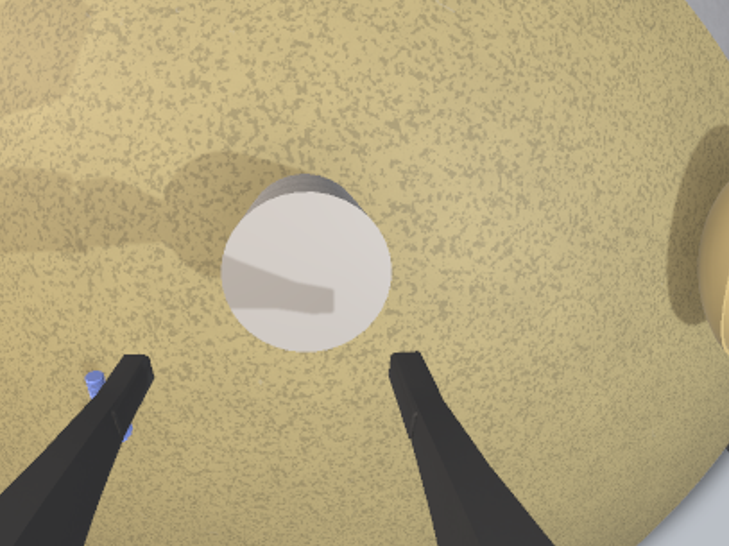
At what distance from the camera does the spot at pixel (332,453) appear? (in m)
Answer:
Somewhere near 0.225 m.
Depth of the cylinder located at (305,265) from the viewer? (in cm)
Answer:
The depth is 11.8 cm.
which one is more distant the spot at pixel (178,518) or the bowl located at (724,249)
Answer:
The spot at pixel (178,518), it's more distant.
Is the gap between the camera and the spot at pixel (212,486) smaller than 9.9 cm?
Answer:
no
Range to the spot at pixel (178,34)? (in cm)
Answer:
The camera is 13.4 cm from the spot at pixel (178,34).
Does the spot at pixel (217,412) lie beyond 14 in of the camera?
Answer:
no
